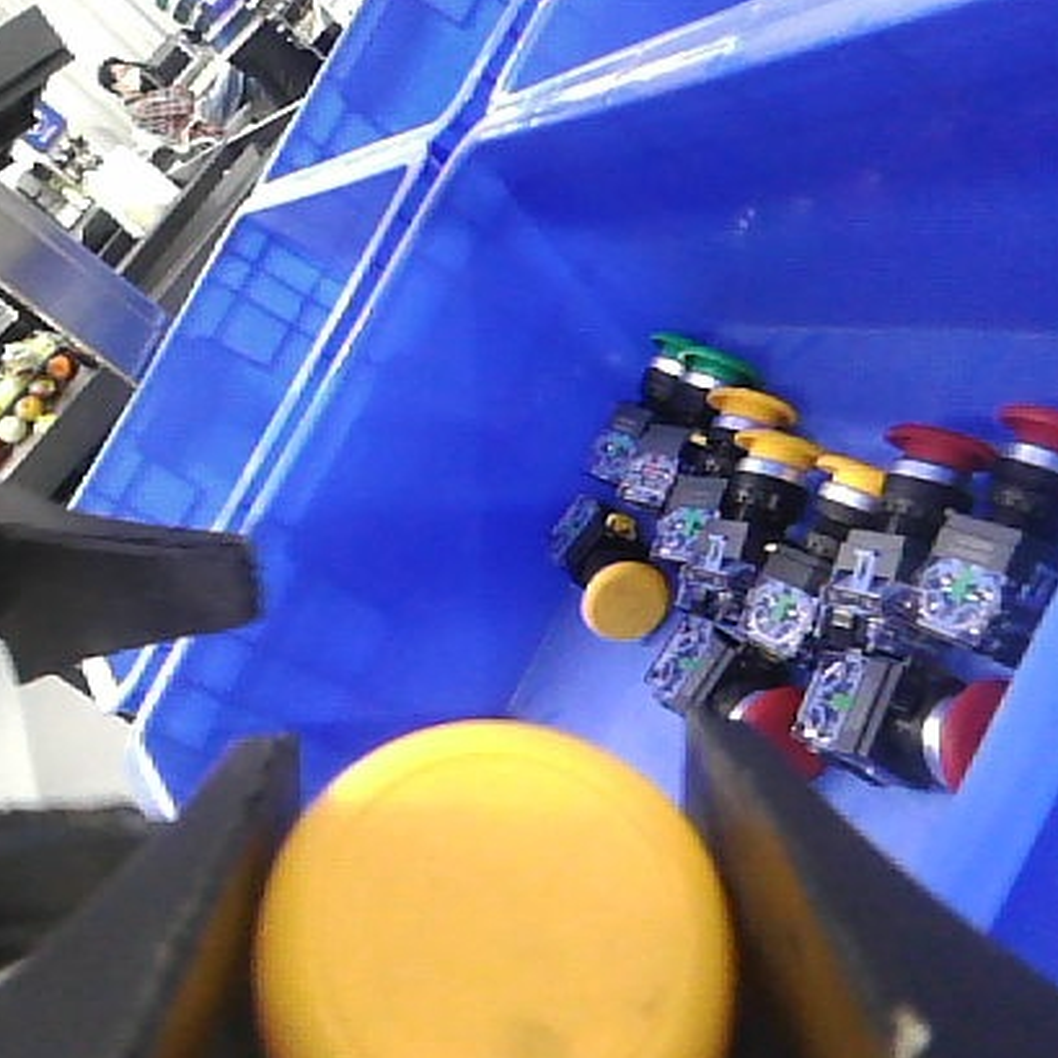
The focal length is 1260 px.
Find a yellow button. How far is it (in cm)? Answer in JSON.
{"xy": [495, 945], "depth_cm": 9.1}
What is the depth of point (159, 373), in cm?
90.9
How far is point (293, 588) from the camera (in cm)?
55.4
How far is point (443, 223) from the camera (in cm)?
56.4
